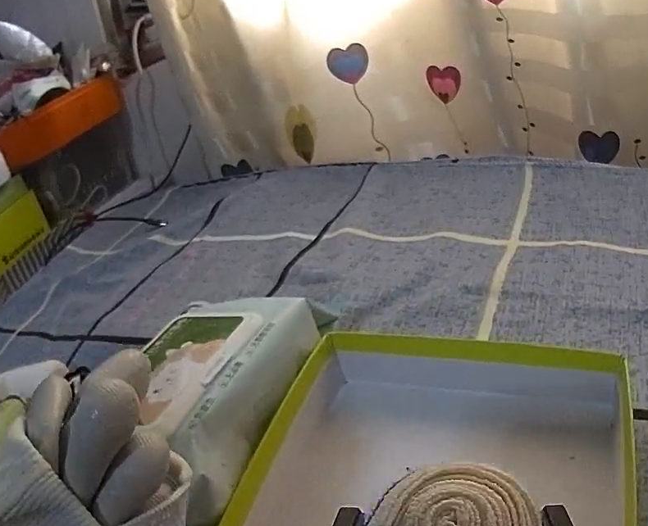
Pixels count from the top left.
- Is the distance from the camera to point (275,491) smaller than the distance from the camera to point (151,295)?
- yes
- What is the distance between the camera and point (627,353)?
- 23.3cm
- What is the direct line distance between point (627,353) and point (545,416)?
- 6.8cm
